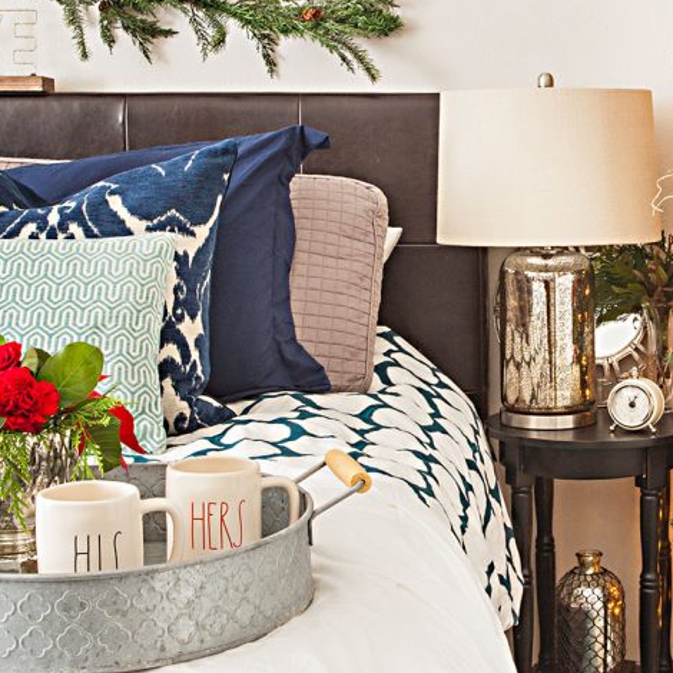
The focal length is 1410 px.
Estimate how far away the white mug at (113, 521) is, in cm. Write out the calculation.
Opposite edges: (34, 524), (176, 516)
Physical span ≈ 12.7 cm
Span in pixels = √((176 − 34)² + (524 − 516)²) = 142 px
Depth = focal length × physical span / span in pixels = 1410 × 12.7 / 142 = 126.1 cm
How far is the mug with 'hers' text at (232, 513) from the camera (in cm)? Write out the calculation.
Opposite edges: (167, 506), (300, 506)
Physical span ≈ 12.7 cm
Span in pixels = 300 − 167 = 133 px
Depth = focal length × physical span / span in pixels = 1410 × 12.7 / 133 = 134.6 cm
